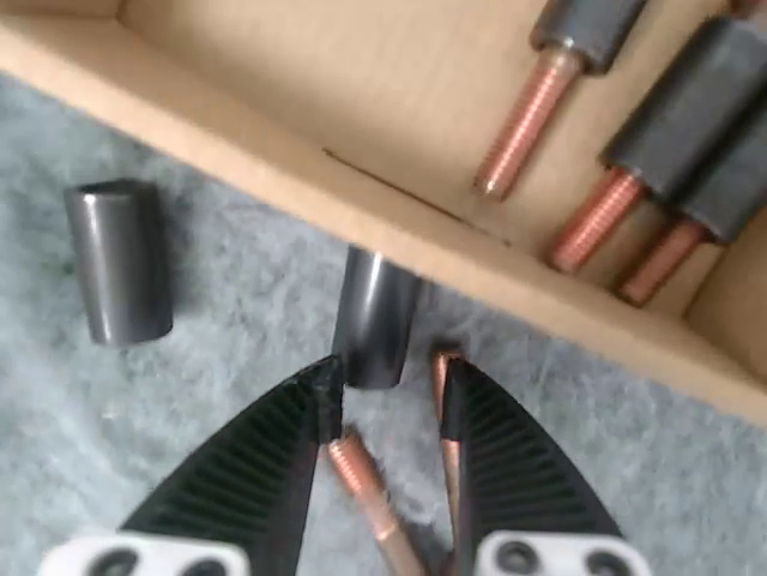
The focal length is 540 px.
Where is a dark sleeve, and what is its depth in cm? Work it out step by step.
Pixel: (378, 318)
Opposite edges: (336, 313), (411, 326)
Apparent span = √((411 − 336)² + (326 − 313)²) = 76 px
Physical span ≈ 1.9 cm
Depth = focal length × physical span ÷ apparent span = 540 × 1.9 ÷ 76 = 13.5 cm
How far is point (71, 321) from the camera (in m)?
0.143
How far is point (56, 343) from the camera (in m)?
0.144
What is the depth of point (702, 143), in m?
0.123
